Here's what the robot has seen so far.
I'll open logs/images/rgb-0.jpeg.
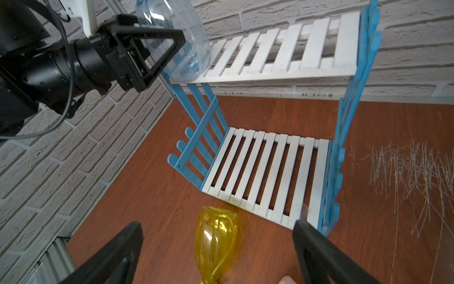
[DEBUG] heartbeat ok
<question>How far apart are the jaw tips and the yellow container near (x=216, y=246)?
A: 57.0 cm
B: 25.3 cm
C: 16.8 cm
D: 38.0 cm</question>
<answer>B</answer>
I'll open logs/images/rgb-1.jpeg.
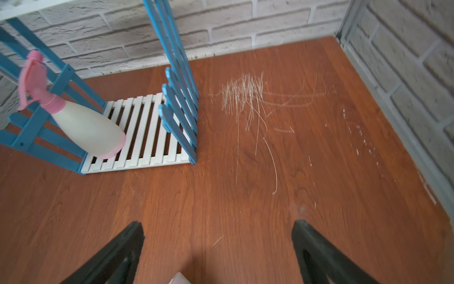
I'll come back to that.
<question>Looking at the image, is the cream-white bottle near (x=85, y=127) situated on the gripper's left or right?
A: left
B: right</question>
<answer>A</answer>
